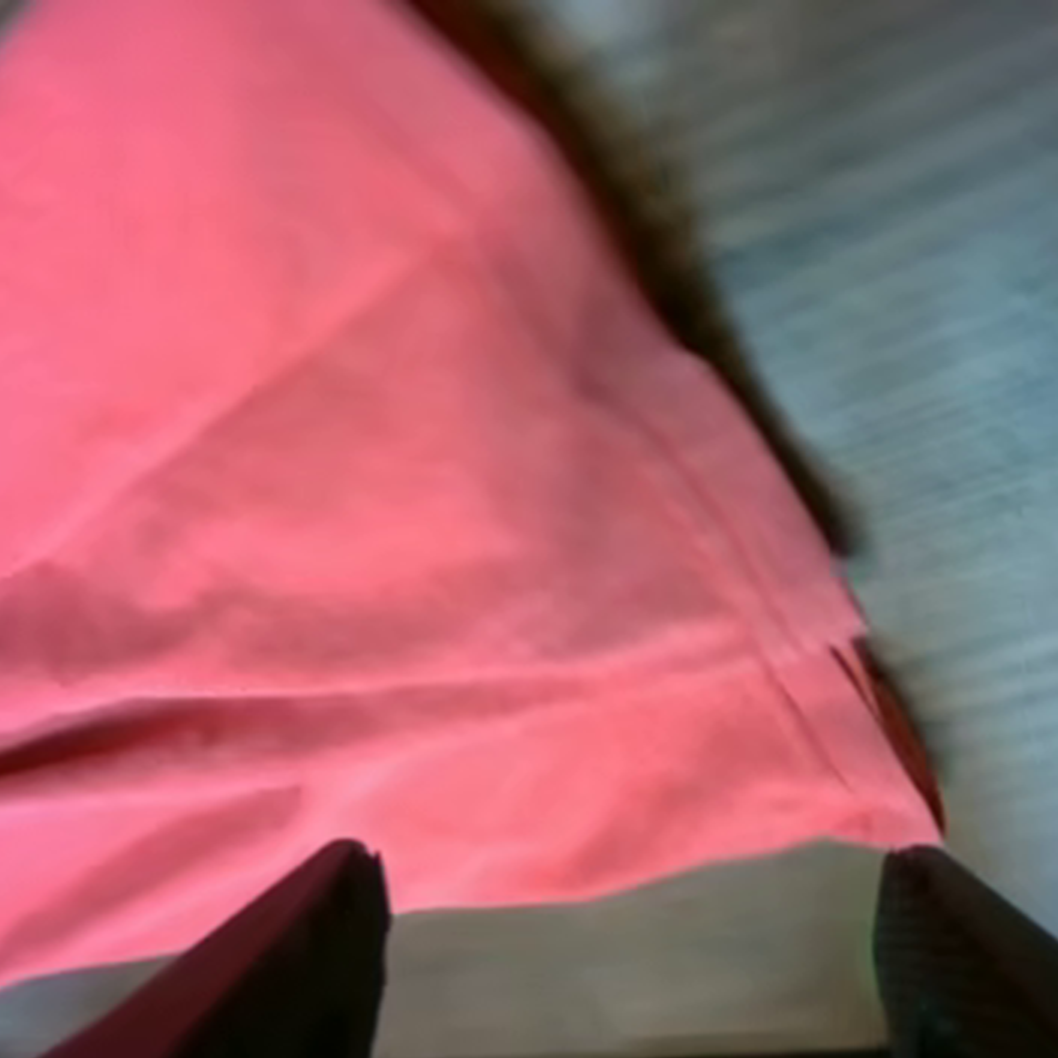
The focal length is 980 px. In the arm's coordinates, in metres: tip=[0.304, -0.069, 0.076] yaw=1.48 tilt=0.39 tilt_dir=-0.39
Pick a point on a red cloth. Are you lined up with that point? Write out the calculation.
Red cloth: at (247, 539)
Where the gripper would land: (694, 397)
Error right in the image ≈ -0.079 m
Error up in the image ≈ -0.035 m
Image right, in the arm's axes = (cos(yaw), sin(yaw)) = (cos(1.48), sin(1.48)) = (0.091, 0.996)
Image up, in the arm's axes = (-sin(yaw), cos(yaw)) = (-0.996, 0.091)
Move = error right × image right + error up × image up = -0.079 × (0.091, 0.996) + (-0.035) × (-0.996, 0.091) = (0.028, -0.082) m
Goal = tip + move = (0.304, -0.069) + (0.028, -0.082) = (0.332, -0.151) m
Length of the move = √(0.028² + (-0.082)²) = 0.087 m
Lined up (within 0.02 m)? 0.087 ≥ 0.02, so no
